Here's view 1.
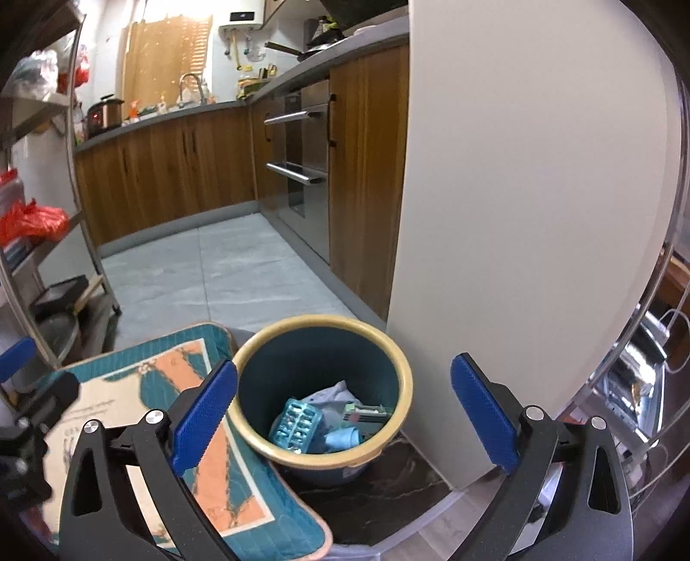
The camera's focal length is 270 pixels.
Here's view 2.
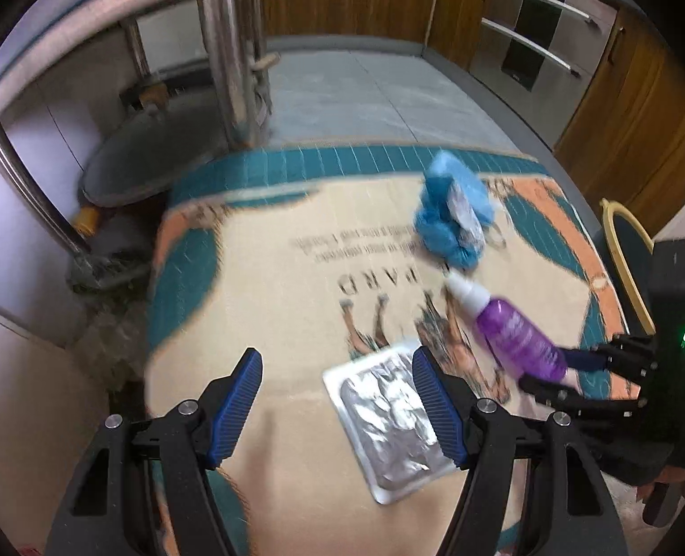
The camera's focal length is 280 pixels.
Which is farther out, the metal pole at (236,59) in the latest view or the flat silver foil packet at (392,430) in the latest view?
The metal pole is further.
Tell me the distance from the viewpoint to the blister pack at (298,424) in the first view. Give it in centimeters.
Roughly 39.7 cm from the viewpoint.
